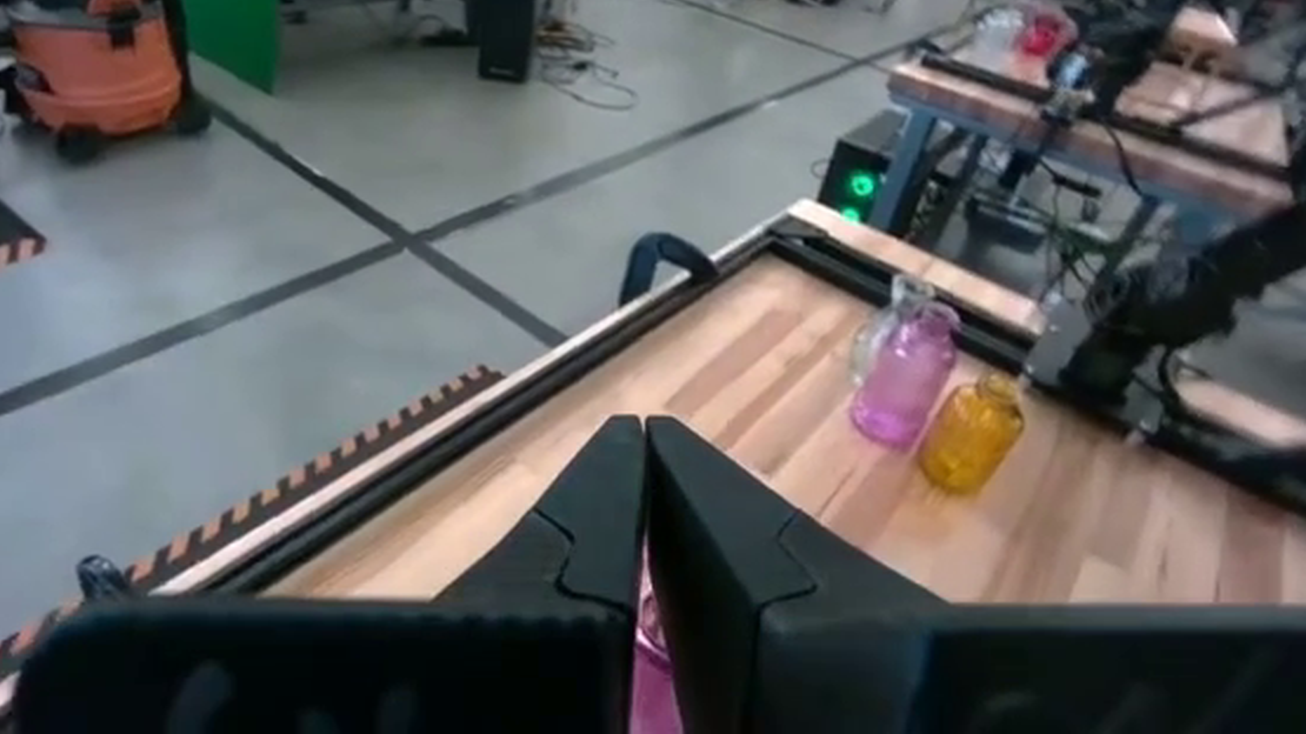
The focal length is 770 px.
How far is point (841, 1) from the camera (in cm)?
623.8
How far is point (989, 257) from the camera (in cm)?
261.1
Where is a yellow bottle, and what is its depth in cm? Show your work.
Position in the image: (970, 438)
Edge pixels: (936, 483), (1009, 380)
Size in pixels = √((1009 - 936)² + (483 - 380)²) = 126 px
True size ≈ 10.5 cm
Depth = focal length · true size / size in pixels = 770 · 10.5 / 126 = 64.2 cm
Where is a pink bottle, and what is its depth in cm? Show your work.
Position in the image: (897, 396)
Edge pixels: (876, 438), (945, 307)
Size in pixels = √((945 - 876)² + (438 - 307)²) = 148 px
True size ≈ 13.0 cm
Depth = focal length · true size / size in pixels = 770 · 13.0 / 148 = 67.6 cm
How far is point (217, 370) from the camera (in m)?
1.85
